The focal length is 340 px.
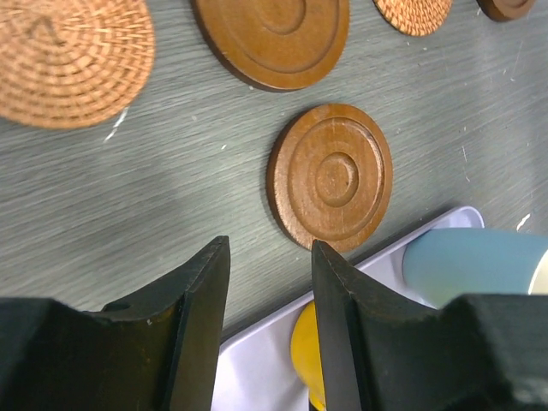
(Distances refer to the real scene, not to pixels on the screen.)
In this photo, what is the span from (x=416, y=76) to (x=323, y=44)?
107 mm

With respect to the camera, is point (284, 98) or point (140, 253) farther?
point (284, 98)

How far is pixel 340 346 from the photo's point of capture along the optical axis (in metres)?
0.08

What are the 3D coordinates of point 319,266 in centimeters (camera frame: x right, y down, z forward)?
(1.6, 2.1, 11.8)

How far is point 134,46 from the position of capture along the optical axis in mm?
173

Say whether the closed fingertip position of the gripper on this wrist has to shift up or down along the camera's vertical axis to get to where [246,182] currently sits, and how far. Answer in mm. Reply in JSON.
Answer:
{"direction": "up", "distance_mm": 33}

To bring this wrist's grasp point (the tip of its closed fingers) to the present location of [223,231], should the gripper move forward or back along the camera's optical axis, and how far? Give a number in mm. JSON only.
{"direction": "forward", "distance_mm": 66}

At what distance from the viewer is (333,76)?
0.24 metres

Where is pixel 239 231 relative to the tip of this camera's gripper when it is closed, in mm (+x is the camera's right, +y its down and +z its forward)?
(-21, -1, 71)

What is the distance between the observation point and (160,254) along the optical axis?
7.78 inches

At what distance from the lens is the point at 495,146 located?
0.35m

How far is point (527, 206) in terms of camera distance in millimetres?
402

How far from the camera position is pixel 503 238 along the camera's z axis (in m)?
0.24

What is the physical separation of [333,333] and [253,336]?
0.15 meters

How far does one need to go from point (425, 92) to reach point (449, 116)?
40 millimetres

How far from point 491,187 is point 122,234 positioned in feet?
1.20

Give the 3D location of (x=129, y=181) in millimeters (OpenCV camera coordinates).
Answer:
(-80, -14, 185)

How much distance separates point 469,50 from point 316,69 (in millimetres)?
192

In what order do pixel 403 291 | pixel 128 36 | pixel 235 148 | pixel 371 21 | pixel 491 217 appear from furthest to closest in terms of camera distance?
pixel 491 217, pixel 403 291, pixel 371 21, pixel 235 148, pixel 128 36

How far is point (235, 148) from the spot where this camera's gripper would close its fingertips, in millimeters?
86

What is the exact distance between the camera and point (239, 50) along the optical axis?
0.20 meters

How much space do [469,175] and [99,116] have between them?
13.11 inches

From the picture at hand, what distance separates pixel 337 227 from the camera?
0.25 meters

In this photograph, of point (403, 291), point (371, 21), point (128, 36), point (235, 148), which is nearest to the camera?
point (128, 36)

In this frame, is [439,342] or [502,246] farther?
[502,246]

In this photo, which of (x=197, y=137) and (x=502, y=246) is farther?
(x=502, y=246)

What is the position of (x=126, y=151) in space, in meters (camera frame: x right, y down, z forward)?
(-0.081, -0.030, 0.182)
